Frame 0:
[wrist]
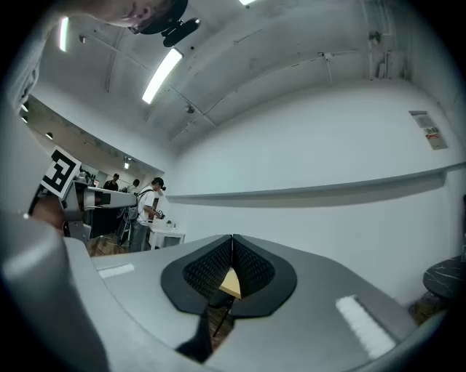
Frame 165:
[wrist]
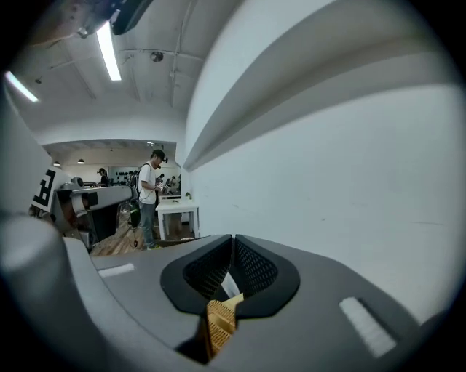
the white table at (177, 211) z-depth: 1.35 m
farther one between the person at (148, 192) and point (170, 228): Point (170, 228)
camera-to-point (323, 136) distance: 0.23 m
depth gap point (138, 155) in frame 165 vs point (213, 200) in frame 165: 3.54 m
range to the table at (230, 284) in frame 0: 0.59 m
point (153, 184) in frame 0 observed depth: 1.72 m
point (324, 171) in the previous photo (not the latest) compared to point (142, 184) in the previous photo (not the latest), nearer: Point (324, 171) in the previous photo (not the latest)
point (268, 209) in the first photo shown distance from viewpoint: 1.14 m
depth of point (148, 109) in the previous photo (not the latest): 2.20 m
